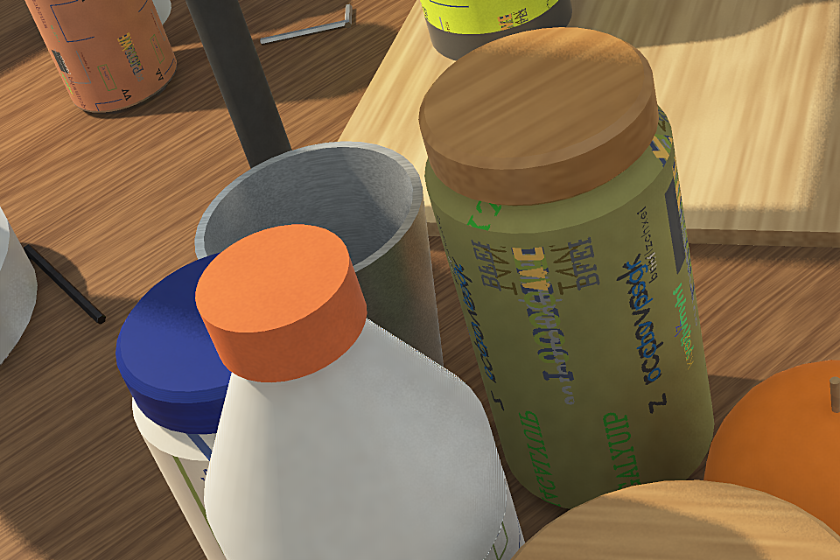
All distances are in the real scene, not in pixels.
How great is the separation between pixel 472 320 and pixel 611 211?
0.060m

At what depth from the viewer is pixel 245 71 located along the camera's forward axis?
1.666ft

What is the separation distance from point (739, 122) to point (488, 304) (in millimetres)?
206

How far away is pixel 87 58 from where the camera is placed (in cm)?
64.4

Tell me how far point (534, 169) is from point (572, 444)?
3.79 inches

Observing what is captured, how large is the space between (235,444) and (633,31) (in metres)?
0.376

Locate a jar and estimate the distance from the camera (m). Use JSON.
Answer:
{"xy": [570, 260], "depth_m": 0.355}

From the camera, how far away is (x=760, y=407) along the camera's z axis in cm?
36.1

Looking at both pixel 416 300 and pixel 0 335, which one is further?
pixel 0 335

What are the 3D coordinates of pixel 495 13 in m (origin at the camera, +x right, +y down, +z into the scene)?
(0.032, -0.112, 0.596)

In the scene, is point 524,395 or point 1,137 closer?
point 524,395

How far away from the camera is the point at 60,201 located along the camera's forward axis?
0.623m

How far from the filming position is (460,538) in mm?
284

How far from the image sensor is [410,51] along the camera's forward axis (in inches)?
25.01

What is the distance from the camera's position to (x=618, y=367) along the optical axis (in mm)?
381

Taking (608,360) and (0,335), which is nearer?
(608,360)

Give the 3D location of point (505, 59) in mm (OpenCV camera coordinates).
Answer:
(22, -58, 374)

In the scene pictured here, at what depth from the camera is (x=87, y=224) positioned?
60.5 cm
